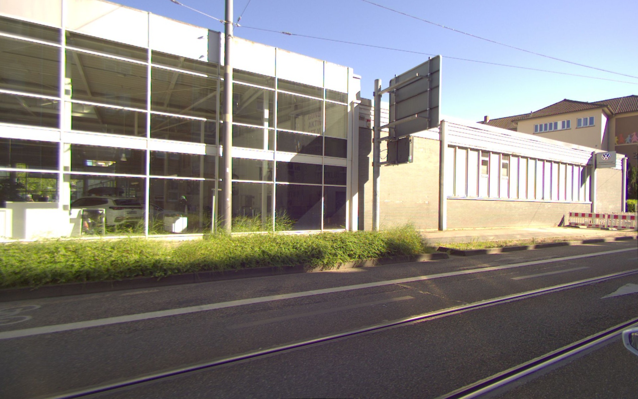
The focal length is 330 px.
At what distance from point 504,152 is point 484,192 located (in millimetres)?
3117

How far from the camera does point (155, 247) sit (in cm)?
639

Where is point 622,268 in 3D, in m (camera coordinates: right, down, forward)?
(7.16, 1.52, 7.78)

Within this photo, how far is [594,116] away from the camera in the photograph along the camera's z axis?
42.8 meters

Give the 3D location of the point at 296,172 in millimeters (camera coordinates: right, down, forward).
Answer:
(-1284, -1478, 17118)

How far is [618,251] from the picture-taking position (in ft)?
35.3

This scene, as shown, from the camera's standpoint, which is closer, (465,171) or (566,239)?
(566,239)

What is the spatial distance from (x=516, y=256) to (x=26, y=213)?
47.2 feet

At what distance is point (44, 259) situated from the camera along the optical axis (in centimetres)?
546

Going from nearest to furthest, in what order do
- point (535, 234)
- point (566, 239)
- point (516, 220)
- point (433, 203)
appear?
point (566, 239) < point (535, 234) < point (433, 203) < point (516, 220)

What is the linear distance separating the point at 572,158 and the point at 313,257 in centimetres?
2633

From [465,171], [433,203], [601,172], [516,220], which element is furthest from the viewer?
[601,172]

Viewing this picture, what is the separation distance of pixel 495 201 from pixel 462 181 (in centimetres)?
312

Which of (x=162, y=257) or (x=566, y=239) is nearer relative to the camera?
(x=162, y=257)

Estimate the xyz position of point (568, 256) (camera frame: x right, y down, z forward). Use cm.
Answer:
(726, 153, 960)

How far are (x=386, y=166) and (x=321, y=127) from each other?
3.94 metres

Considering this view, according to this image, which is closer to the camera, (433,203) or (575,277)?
(575,277)

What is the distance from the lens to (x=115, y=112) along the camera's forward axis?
20052mm

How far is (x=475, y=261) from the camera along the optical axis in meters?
8.72

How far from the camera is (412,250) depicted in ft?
30.5

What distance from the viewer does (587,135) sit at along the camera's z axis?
4336cm

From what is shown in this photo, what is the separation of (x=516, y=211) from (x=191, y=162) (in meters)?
25.5

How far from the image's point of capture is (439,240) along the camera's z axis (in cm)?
1156
